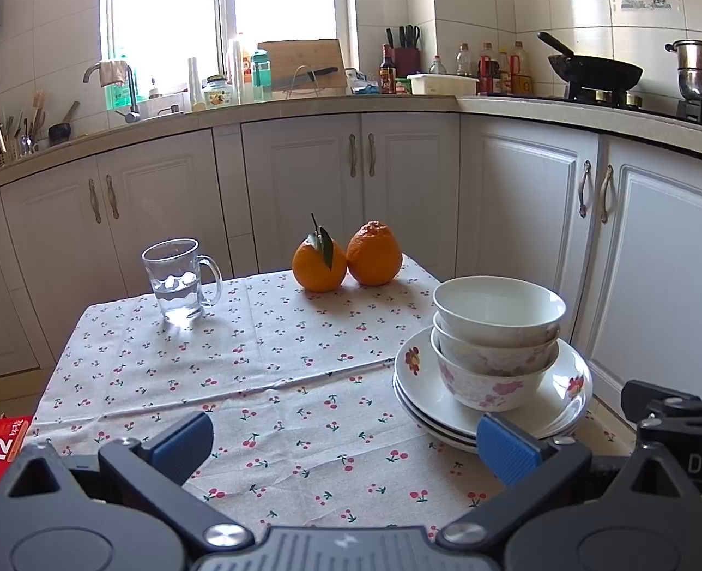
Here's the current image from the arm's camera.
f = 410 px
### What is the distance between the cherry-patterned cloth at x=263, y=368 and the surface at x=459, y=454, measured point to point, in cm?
22.3

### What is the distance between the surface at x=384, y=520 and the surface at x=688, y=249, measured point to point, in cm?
79.8

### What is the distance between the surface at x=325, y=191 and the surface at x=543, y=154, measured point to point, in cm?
67.8

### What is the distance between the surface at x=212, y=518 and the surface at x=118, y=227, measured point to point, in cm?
127.1

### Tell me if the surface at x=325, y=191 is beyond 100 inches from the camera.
no

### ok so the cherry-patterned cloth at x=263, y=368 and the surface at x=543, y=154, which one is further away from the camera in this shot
surface at x=543, y=154

